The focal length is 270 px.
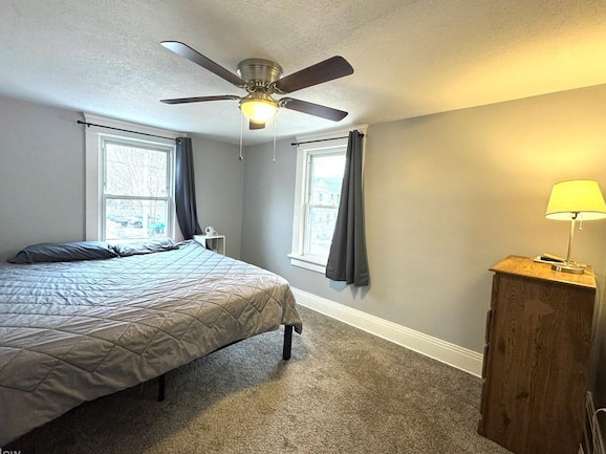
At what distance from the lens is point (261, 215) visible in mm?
4197

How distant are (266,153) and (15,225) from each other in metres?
2.93

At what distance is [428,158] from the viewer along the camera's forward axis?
2.58 meters

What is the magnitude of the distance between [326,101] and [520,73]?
1.28m

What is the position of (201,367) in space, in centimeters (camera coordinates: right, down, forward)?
(-82, 112, 219)

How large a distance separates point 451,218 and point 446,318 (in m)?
0.89

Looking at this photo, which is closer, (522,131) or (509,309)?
(509,309)

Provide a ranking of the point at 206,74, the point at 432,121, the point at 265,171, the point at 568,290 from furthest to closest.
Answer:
the point at 265,171, the point at 432,121, the point at 206,74, the point at 568,290

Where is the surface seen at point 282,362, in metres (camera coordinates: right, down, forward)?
(-0.18, 1.14, 2.34)

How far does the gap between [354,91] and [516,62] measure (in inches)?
38.0

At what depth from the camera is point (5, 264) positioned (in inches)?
89.7

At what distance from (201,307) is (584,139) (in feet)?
9.13

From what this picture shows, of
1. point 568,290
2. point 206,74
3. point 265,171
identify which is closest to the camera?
point 568,290

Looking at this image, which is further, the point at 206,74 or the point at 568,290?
the point at 206,74

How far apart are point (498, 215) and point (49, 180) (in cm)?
420

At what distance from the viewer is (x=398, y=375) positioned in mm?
2287

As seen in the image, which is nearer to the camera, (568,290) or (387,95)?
(568,290)

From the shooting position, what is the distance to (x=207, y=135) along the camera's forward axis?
12.2ft

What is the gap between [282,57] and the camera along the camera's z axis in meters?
1.55

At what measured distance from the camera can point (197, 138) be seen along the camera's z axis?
3763 mm

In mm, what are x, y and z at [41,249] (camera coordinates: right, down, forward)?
(-2464, 205, 2462)

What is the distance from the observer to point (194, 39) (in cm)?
140

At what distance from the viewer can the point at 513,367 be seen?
5.43ft
